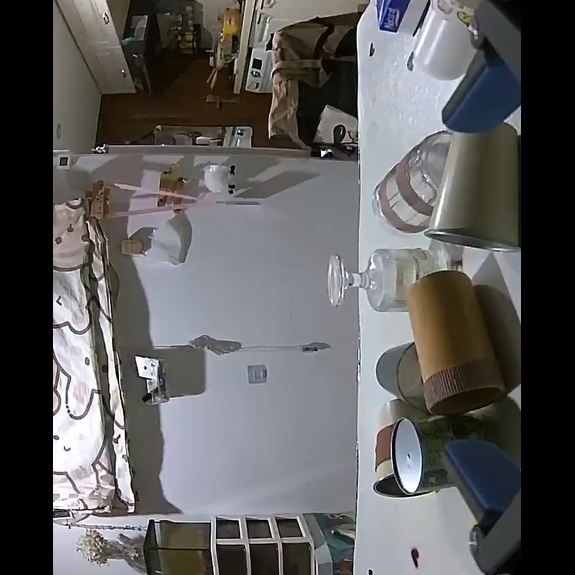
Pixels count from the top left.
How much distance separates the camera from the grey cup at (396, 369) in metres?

0.460 m.

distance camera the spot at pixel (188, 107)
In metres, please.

3.407 m.

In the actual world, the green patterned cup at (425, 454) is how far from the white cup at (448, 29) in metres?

0.382 m.

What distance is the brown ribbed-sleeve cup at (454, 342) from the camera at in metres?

0.383 m.

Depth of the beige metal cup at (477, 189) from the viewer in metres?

0.337 m.

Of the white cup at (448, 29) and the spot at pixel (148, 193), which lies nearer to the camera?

The white cup at (448, 29).

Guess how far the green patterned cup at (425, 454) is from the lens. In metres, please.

0.376 m.

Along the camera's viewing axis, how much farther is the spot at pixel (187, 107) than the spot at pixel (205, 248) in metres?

2.034 m.

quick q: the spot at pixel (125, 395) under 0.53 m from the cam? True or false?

False.

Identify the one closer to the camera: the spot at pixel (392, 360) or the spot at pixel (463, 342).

The spot at pixel (463, 342).

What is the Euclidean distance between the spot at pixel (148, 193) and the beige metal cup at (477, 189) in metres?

1.157 m.

